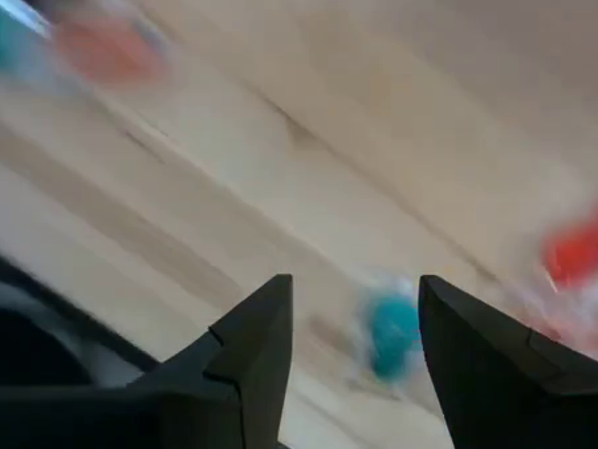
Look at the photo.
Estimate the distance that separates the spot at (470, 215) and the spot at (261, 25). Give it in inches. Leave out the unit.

4.0

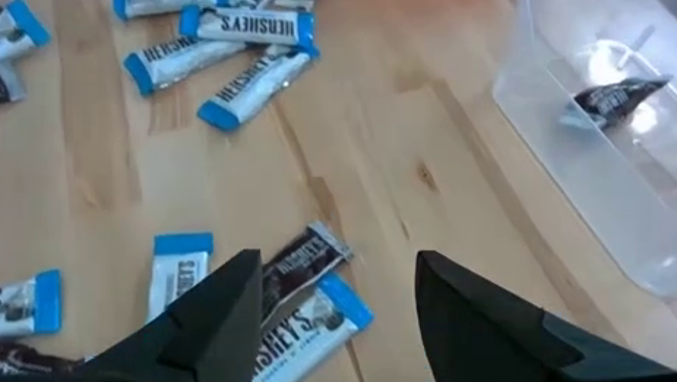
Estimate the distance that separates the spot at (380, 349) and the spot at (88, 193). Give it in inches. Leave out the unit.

7.7

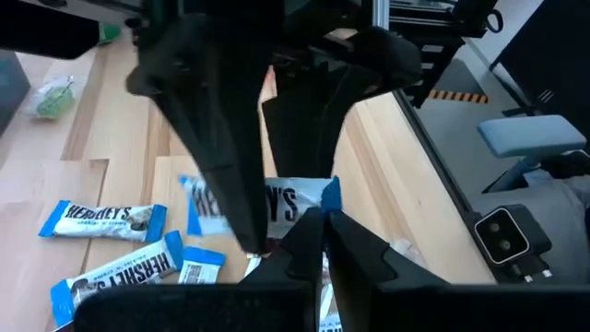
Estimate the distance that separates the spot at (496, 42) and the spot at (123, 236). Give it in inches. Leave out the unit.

111.1

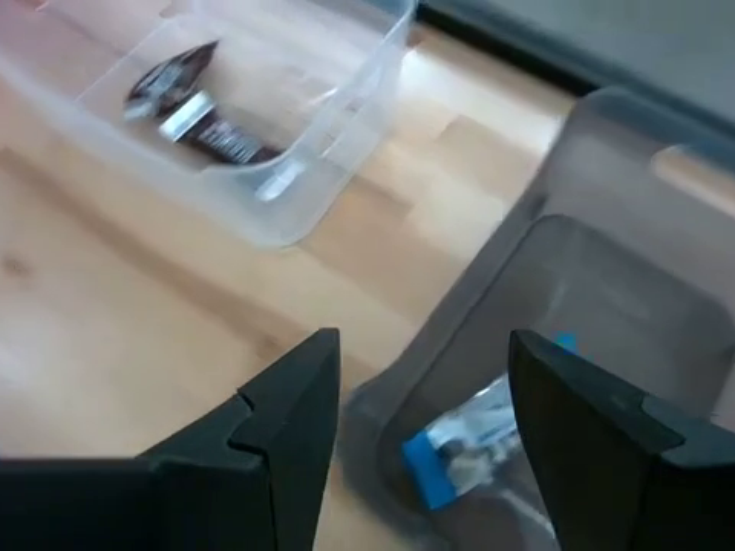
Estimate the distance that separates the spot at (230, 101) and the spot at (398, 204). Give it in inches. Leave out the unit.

5.0

